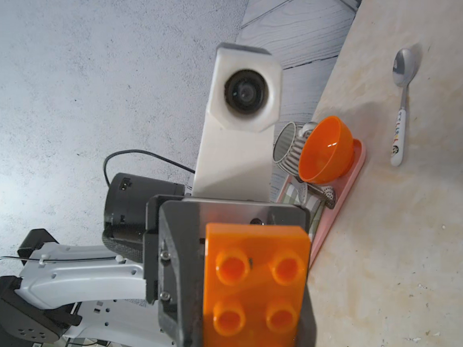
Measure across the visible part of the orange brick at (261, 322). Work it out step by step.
Physical size ≈ 2.9 cm
Endpoints: (203, 321), (296, 324)
Apparent size = sqrt((296 - 203)^2 + (324 - 321)^2) = 93 px
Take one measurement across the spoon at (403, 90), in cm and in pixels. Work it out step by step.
Physical size ≈ 15.9 cm
Endpoints: (402, 158), (405, 48)
Apparent size = sqrt((405 - 402)^2 + (158 - 48)^2) = 110 px
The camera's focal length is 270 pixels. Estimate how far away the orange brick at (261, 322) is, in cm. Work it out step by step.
Depth = focal length * physical size / apparent size = 270 * 2.9 / 93 = 8.4 cm
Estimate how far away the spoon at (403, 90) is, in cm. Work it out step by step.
Depth = focal length * physical size / apparent size = 270 * 15.9 / 110 = 39.0 cm
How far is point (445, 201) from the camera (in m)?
0.293
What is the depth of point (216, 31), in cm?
65.8
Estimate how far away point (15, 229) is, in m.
0.658
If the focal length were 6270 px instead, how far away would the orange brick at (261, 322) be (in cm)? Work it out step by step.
Depth = focal length * physical size / apparent size = 6270 * 2.9 / 93 = 195.5 cm
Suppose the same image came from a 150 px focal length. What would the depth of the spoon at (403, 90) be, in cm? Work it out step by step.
Depth = focal length * physical size / apparent size = 150 * 15.9 / 110 = 21.7 cm
